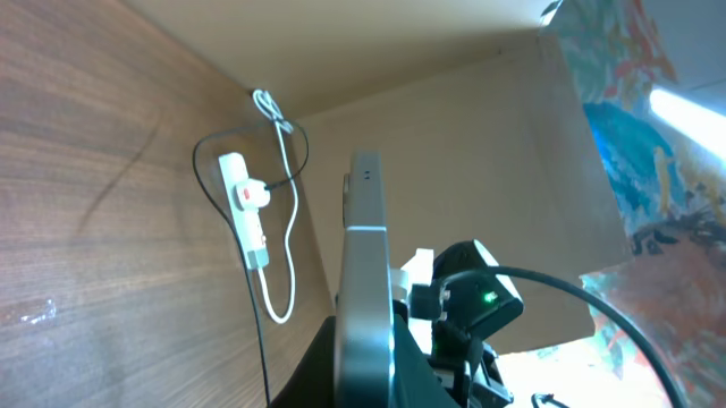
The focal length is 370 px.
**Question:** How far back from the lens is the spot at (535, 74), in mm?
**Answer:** approximately 948mm

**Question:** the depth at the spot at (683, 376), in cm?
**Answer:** approximately 212.6cm

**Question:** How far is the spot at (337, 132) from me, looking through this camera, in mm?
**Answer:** approximately 1041mm

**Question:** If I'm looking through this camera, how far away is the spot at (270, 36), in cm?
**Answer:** approximately 67.4cm

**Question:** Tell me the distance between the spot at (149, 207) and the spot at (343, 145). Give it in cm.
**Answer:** approximately 65.2cm

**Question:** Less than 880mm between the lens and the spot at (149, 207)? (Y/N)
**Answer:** Y

